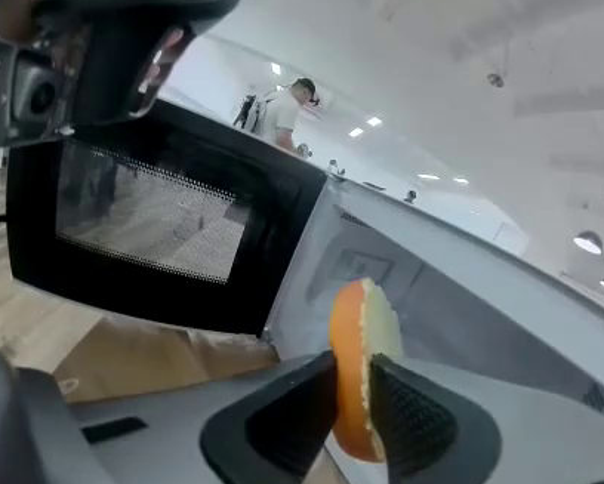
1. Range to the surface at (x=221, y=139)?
Maybe 0.210 meters.
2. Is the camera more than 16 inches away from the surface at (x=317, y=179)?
no
